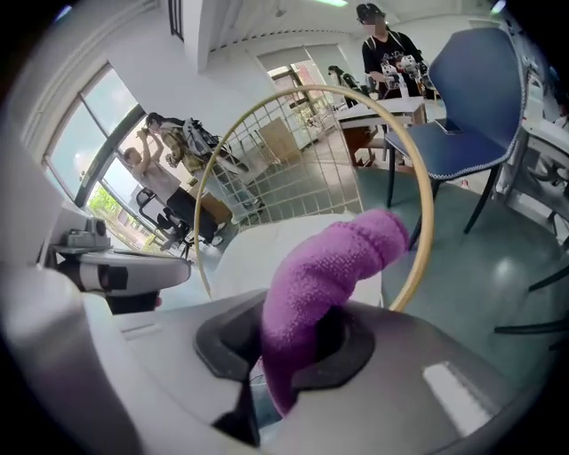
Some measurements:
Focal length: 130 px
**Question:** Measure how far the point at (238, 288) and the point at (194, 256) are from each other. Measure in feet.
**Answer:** 6.5 ft

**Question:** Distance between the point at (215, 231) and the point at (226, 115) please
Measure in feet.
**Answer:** 6.8 ft

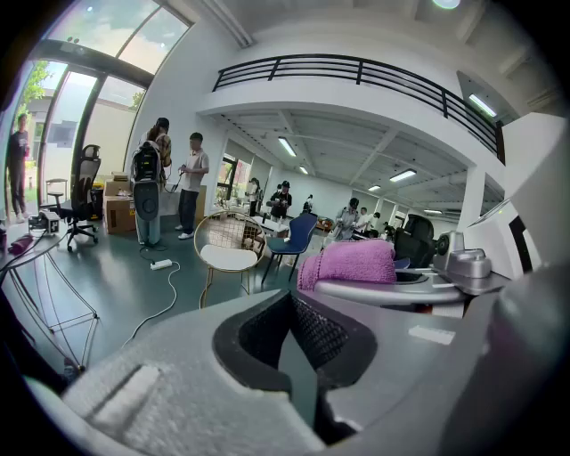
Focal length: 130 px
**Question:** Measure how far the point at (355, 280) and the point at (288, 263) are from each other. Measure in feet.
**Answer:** 6.4 ft

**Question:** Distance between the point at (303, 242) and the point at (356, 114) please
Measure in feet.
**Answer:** 6.1 ft

